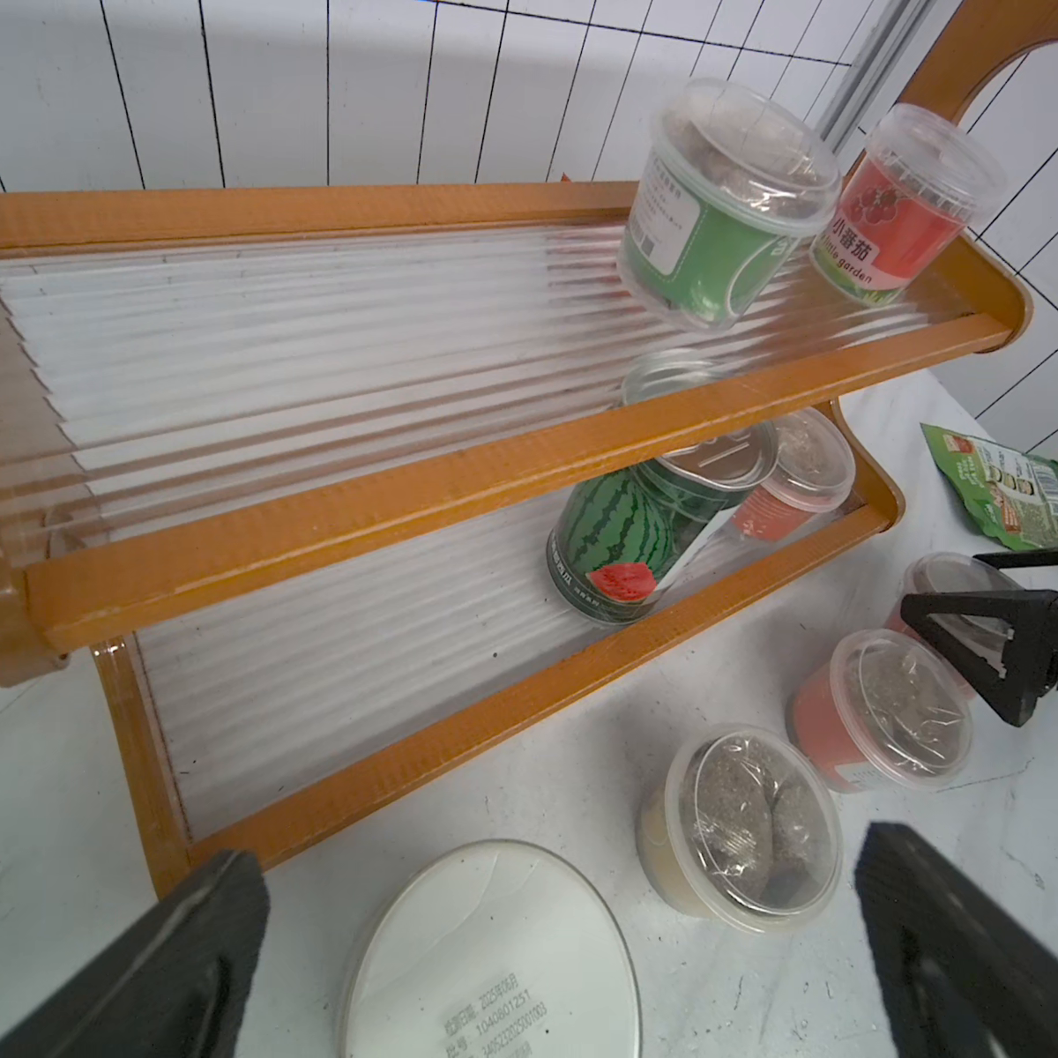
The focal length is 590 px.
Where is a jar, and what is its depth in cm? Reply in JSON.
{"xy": [490, 954], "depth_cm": 16.8}
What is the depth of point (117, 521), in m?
0.151
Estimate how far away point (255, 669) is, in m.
0.277
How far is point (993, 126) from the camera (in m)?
0.585
